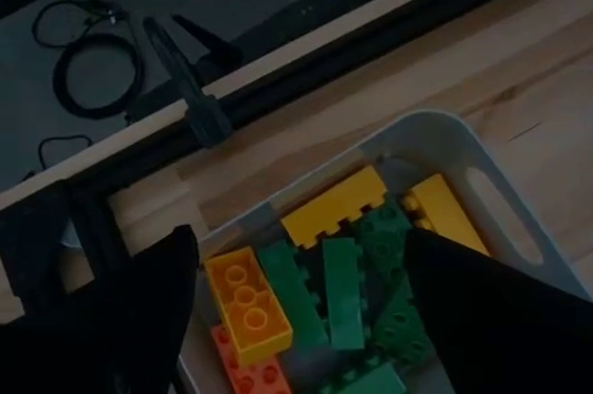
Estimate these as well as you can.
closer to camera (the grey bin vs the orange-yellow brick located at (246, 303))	The grey bin
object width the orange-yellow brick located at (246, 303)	3.3 centimeters
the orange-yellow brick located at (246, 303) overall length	6.5 centimeters
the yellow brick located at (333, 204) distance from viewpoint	23.3 centimeters
